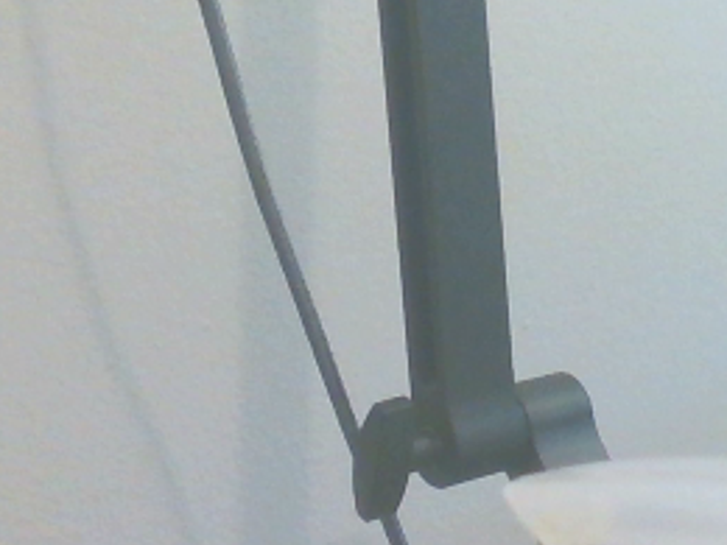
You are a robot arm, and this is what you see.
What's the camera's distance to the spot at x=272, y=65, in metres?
Its depth is about 0.615 m.
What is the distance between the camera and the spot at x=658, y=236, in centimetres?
Looks like 73.8 cm.
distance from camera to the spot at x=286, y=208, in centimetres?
It's about 63.4 cm away.
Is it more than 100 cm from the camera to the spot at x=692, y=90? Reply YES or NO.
NO.
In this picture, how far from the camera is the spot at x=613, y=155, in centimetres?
Somewhere near 71.1 cm.
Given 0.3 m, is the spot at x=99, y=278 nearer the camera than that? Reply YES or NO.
NO.
